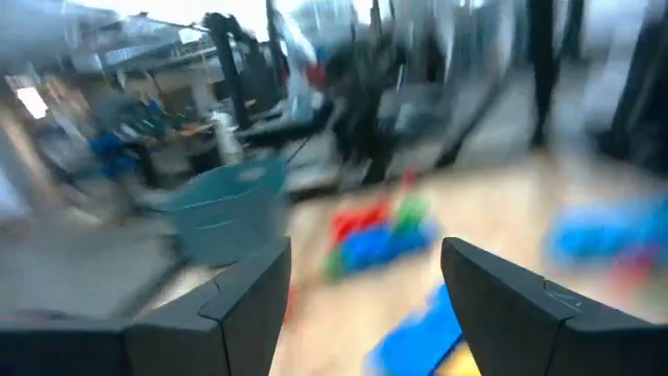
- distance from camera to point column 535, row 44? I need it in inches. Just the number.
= 26.0
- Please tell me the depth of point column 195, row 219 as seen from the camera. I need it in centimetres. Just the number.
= 51.8
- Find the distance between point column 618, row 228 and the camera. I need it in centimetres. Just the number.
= 37.5
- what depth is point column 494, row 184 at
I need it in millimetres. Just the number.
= 645
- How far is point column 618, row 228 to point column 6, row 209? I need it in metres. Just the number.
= 5.028
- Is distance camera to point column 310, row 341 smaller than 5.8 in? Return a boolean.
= false
